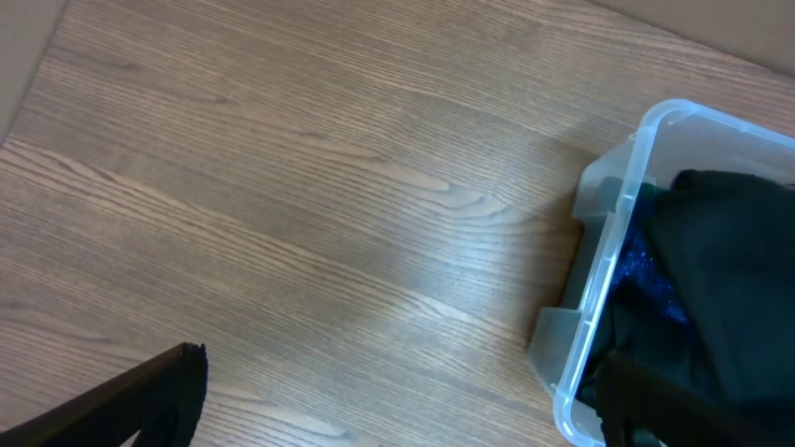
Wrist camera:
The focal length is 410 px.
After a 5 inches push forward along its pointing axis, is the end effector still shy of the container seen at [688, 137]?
Yes.
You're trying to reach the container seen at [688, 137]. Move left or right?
Right.
